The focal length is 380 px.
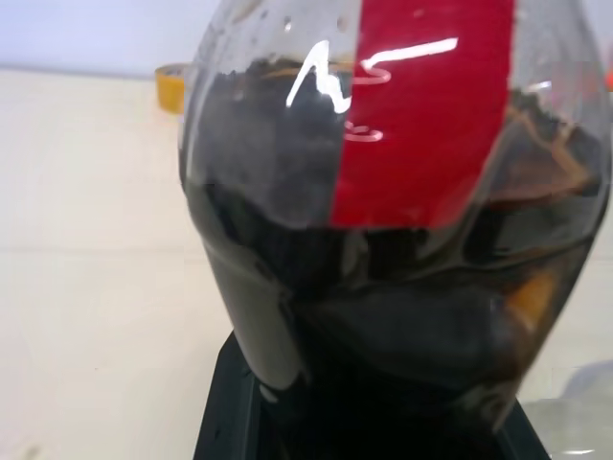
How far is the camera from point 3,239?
8.64 inches

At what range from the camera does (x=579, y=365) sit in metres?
0.186

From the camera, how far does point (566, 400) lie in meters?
0.170

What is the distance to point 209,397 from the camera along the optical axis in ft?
0.224

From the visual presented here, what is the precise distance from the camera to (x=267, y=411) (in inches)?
2.43

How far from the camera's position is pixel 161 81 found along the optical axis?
410 mm

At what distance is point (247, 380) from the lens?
0.211 feet

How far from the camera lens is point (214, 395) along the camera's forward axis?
0.068 m
